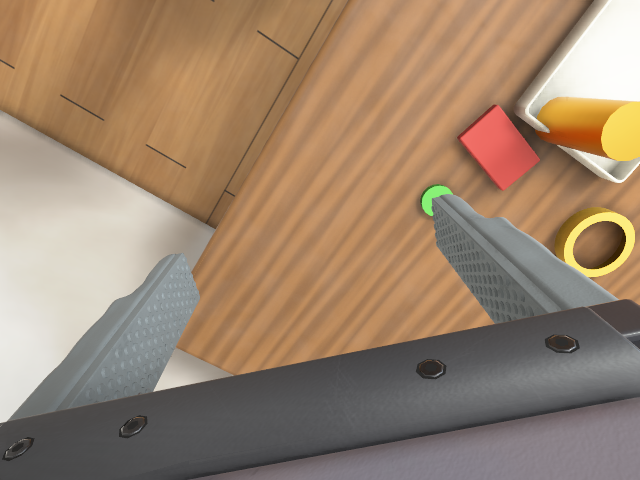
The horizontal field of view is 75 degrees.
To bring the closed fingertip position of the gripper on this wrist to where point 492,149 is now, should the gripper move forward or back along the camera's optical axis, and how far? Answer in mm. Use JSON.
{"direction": "forward", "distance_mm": 253}

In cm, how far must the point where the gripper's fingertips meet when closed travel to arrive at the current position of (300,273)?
31.7

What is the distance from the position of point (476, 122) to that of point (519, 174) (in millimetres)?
76

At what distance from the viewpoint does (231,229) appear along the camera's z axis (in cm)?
47.8

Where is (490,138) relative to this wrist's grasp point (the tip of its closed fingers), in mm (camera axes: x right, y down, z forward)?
(183, -111, 249)

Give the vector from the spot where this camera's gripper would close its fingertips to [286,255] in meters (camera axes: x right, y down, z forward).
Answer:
(-0.036, 0.014, 0.306)

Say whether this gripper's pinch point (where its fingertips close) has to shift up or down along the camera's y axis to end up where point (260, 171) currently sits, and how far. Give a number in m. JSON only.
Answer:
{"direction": "up", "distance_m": 0.080}

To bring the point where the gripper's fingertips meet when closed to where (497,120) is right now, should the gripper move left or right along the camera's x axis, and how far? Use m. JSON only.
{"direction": "right", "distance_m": 0.188}

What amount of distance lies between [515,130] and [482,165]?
4.7 cm

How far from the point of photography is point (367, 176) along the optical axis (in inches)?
18.06

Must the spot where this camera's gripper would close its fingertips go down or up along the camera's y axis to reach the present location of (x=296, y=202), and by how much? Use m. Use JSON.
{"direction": "up", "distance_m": 0.047}

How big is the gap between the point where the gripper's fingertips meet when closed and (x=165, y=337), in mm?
70

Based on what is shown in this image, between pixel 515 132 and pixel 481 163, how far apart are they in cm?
4.5

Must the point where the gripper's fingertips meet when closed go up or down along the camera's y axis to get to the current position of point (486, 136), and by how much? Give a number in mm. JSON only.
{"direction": "up", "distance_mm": 113}

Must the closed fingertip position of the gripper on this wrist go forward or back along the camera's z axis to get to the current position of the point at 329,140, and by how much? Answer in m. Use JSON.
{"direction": "forward", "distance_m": 0.258}

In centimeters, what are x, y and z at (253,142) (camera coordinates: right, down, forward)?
(-19.7, -28.9, 122.7)

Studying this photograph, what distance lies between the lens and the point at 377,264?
1.634 ft

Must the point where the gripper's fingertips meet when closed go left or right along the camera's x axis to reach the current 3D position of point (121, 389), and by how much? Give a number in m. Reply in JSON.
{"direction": "left", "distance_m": 0.053}

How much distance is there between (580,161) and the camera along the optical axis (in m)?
0.448

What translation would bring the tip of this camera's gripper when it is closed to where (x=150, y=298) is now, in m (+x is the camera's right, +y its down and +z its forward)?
(-0.056, 0.016, -0.039)
